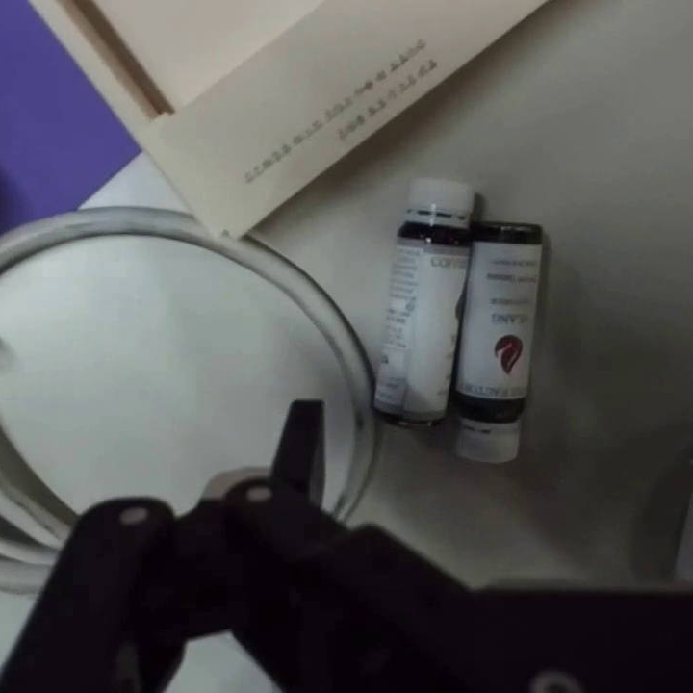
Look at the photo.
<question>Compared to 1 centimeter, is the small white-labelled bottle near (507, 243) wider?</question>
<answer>yes</answer>
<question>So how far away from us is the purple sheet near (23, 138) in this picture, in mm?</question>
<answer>About 207 millimeters from the camera.</answer>
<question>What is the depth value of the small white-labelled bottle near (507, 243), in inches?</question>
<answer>Maybe 8.6 inches.</answer>
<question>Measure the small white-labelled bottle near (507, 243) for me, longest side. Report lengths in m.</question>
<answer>Somewhere around 0.076 meters.</answer>
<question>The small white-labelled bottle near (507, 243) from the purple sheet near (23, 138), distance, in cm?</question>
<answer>approx 14.8 centimeters</answer>
